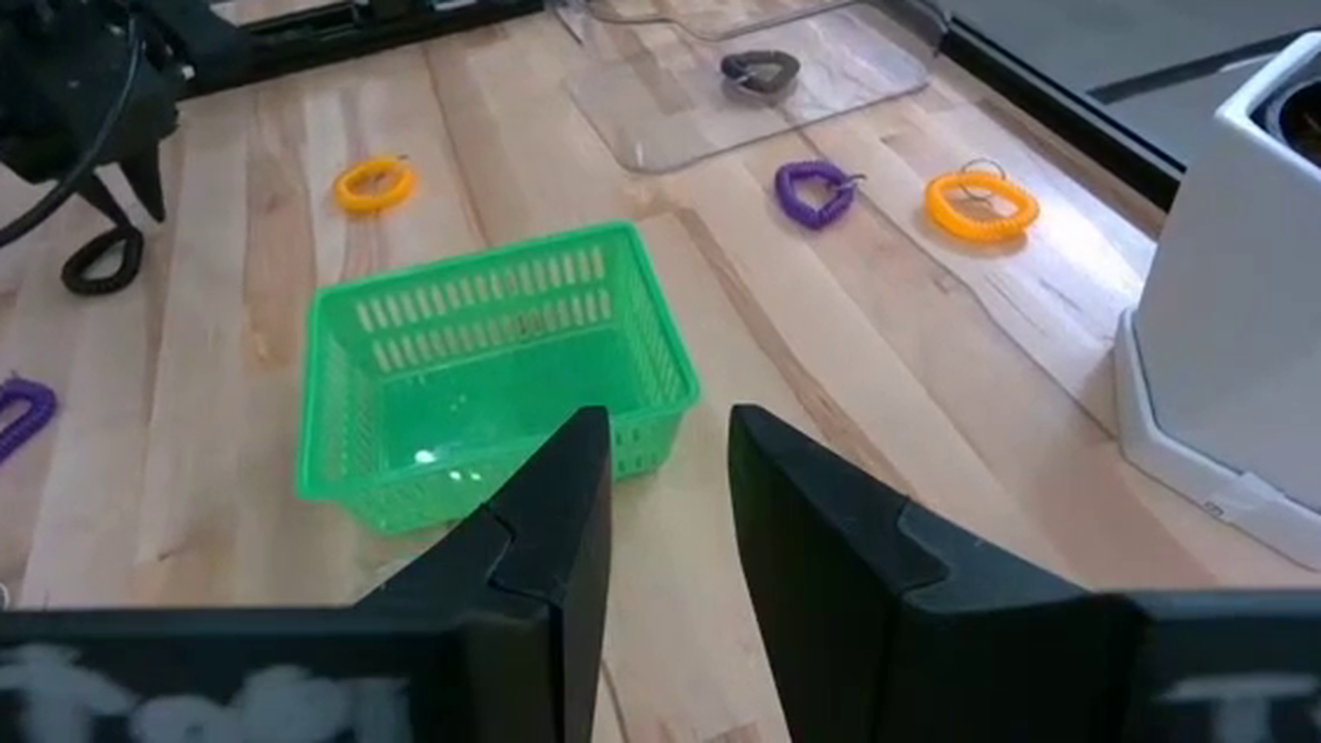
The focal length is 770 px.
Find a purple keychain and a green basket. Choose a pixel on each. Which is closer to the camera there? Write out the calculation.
Purple keychain: at (816, 169), depth ≈ 45.6 cm
Green basket: at (467, 345), depth ≈ 37.7 cm
Comparison: 37.7 < 45.6
Closer: green basket
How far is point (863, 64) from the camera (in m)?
0.489
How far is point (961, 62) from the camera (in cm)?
52.9
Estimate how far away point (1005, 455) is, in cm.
31.8
